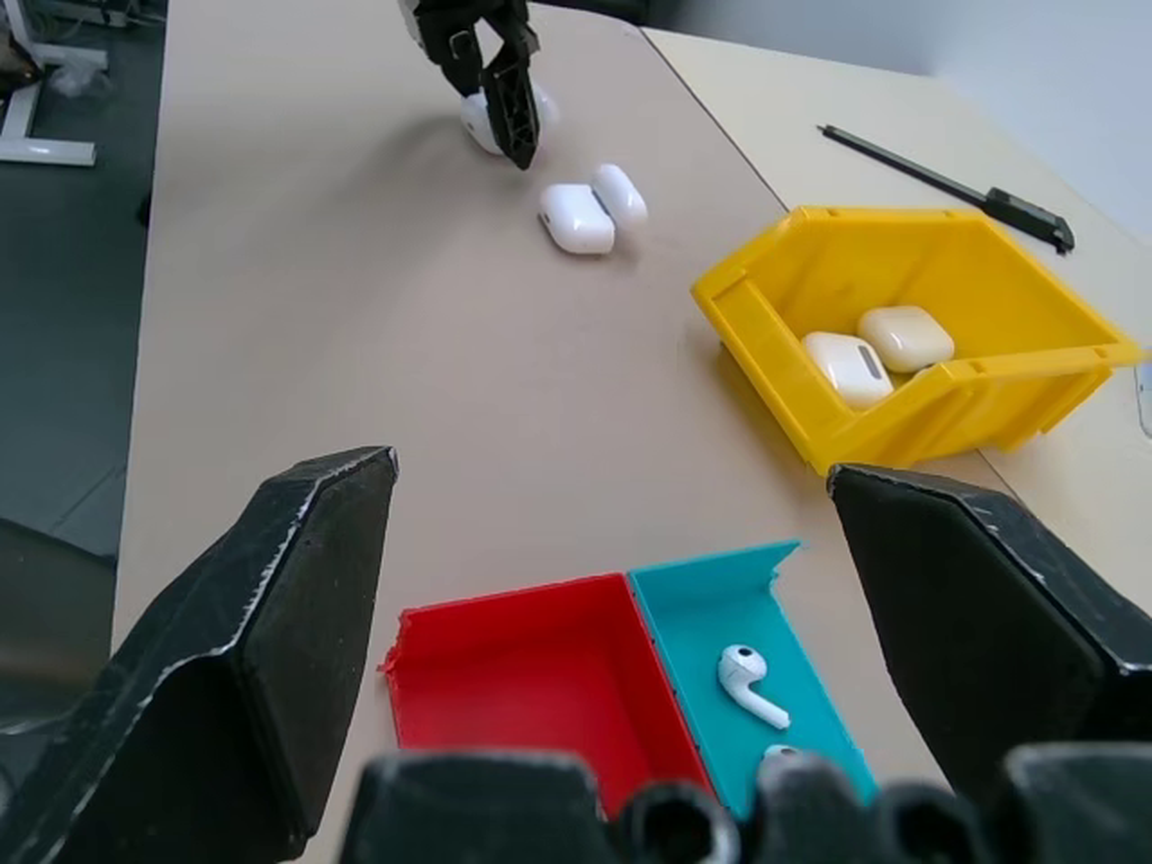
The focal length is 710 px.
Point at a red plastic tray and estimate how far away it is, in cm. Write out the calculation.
Pixel: (549, 666)
Opposite edges: (397, 732), (666, 684)
Apparent span = sqrt((666 - 397)**2 + (732 - 684)**2) = 273 px
True span ~ 8.1 cm
Distance from the camera = focal length * true span / apparent span = 710 * 8.1 / 273 = 21.1 cm
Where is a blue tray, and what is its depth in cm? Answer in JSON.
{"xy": [706, 603], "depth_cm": 26.4}
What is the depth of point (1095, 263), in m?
0.60
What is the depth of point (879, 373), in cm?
35.7
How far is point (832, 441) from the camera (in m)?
0.29
